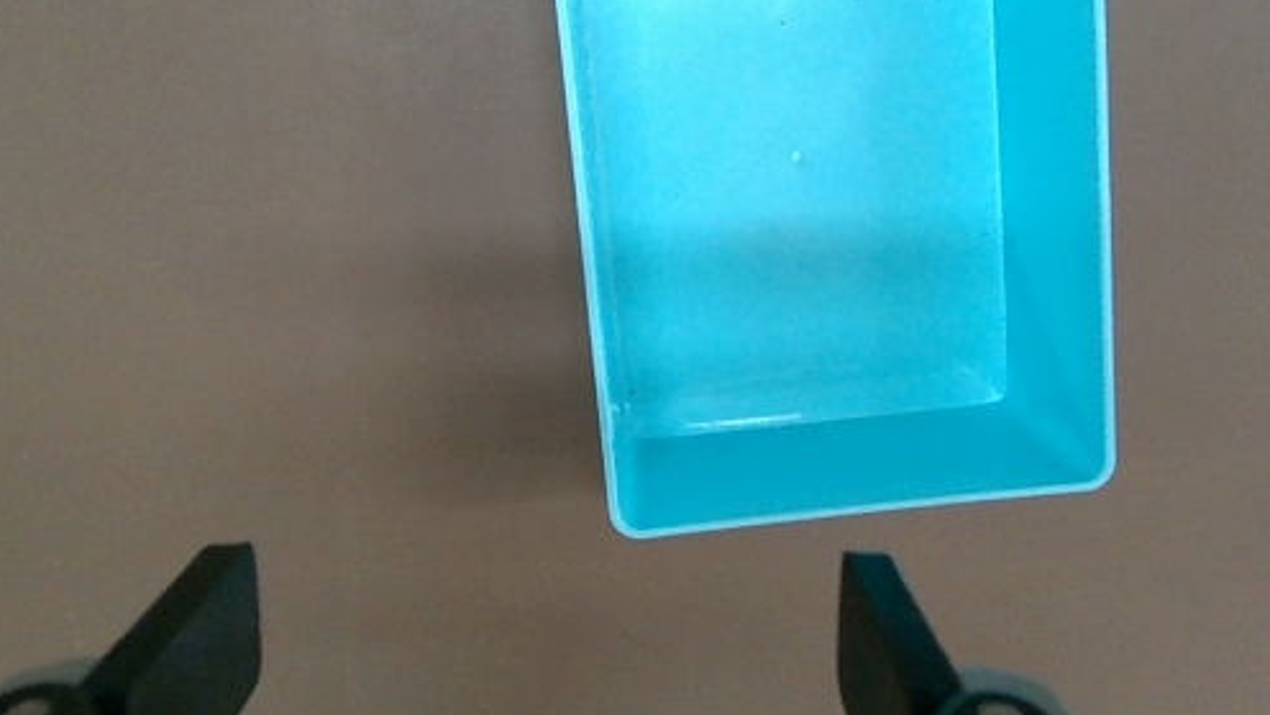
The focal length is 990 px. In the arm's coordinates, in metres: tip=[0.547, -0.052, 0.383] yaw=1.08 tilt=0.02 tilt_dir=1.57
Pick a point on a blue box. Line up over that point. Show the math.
Blue box: at (835, 14)
Where the gripper would land: (585, 279)
Offset right in the picture ~ 0.134 m
Offset up in the picture ~ 0.126 m
Picture right, in the arm's axes = (cos(yaw), sin(yaw)) = (cos(1.08), sin(1.08)) = (0.471, 0.882)
Picture up, in the arm's axes = (-sin(yaw), cos(yaw)) = (-0.882, 0.471)
Move = offset right * picture right + offset up * picture up = 0.134 * (0.471, 0.882) + 0.126 * (-0.882, 0.471) = (-0.048, 0.178) m
Target = tip + move = (0.547, -0.052) + (-0.048, 0.178) = (0.499, 0.126) m
Length of the move = sqrt((-0.048)**2 + 0.178**2) = 0.184 m
Already lined up (within 0.02 m)? 0.184 >= 0.02, so no
